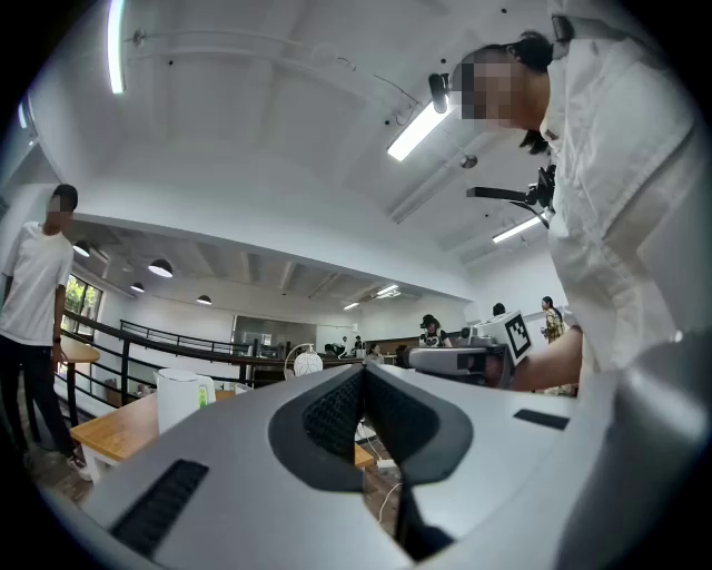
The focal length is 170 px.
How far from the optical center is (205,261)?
4.435 metres

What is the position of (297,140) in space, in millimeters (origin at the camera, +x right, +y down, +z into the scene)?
(-885, -2107, 1930)

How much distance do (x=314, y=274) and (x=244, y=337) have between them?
3725mm

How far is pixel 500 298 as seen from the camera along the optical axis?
11.163 ft

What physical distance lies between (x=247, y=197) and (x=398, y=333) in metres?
5.831

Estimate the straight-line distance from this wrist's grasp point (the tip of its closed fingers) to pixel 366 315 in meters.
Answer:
6.438

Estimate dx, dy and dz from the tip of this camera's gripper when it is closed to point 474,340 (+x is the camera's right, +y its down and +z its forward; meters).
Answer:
(0.161, 0.027, 0.101)

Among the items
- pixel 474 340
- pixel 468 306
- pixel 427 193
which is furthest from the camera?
pixel 468 306

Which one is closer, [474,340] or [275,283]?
[474,340]

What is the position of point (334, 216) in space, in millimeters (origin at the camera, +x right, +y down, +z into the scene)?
(-362, -1037, 2423)

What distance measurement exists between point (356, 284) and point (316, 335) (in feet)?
8.215

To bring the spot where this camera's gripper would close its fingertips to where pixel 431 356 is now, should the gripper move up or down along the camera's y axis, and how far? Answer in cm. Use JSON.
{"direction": "down", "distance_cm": 3.4}

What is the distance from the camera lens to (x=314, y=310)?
6535mm

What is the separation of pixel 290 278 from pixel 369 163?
195.41 inches

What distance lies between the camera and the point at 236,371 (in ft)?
16.005

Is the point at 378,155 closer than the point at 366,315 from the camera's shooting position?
Yes

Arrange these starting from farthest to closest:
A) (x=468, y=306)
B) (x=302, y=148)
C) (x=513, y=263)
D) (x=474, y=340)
(x=468, y=306) → (x=513, y=263) → (x=302, y=148) → (x=474, y=340)

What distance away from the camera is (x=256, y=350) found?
5539mm

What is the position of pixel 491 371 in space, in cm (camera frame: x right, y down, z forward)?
(17.0, 11.0, 16.8)

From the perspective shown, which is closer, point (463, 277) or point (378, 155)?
point (378, 155)

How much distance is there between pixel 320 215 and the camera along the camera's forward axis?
2.308m

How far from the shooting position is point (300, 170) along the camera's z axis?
2.341 metres

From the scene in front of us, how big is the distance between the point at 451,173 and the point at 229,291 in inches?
294.97

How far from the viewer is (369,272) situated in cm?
243.2

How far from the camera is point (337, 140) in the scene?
195.2 centimetres

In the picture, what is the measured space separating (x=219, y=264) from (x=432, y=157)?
6.578 metres

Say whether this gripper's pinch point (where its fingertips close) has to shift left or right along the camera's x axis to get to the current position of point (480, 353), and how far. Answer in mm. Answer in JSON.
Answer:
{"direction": "right", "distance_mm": 146}
